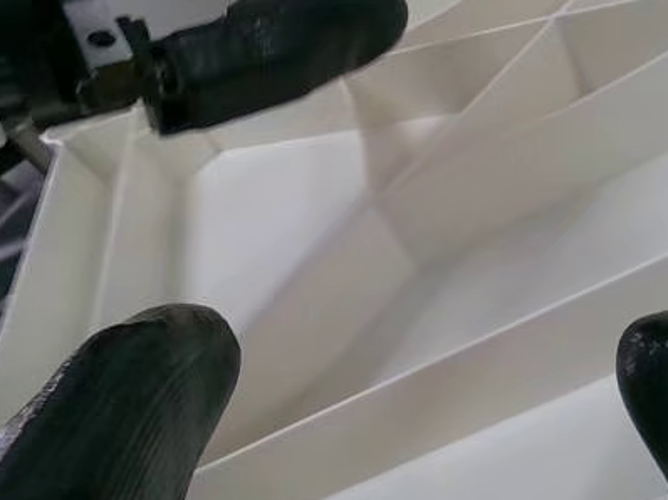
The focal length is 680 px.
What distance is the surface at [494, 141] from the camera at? Approx. 187 mm
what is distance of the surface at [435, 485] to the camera Approx. 135 mm
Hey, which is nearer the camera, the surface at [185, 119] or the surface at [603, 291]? The surface at [603, 291]
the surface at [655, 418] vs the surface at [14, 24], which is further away The surface at [14, 24]
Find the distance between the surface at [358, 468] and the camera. Approx. 144 mm
